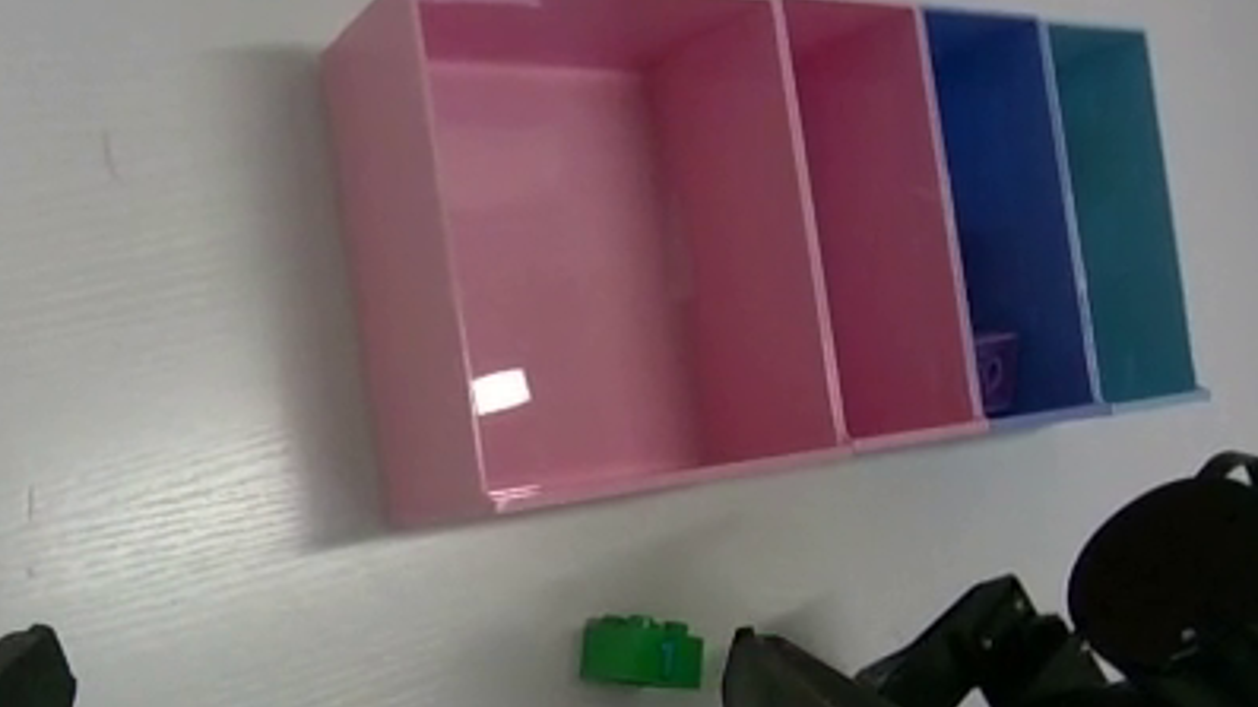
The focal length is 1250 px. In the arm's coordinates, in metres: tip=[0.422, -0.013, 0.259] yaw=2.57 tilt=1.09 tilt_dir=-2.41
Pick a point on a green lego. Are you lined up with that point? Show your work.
Green lego: pixel (629, 648)
Going straight down, the gripper lands at: (45, 684)
Offset right in the picture ≈ 0.196 m
Offset up in the picture ≈ 0.011 m
Picture right, in the arm's axes = (cos(yaw), sin(yaw)) = (cos(2.57), sin(2.57)) = (-0.841, 0.541)
Picture up, in the arm's axes = (-sin(yaw), cos(yaw)) = (-0.541, -0.841)
Move = offset right * picture right + offset up * picture up = 0.196 * (-0.841, 0.541) + 0.011 * (-0.541, -0.841) = (-0.171, 0.097) m
Target = tip + move = (0.422, -0.013) + (-0.171, 0.097) = (0.251, 0.084) m
Distance to move = sqrt((-0.171)^2 + 0.097^2) = 0.197 m
Lined up (within 0.02 m)? 0.197 >= 0.02, so no
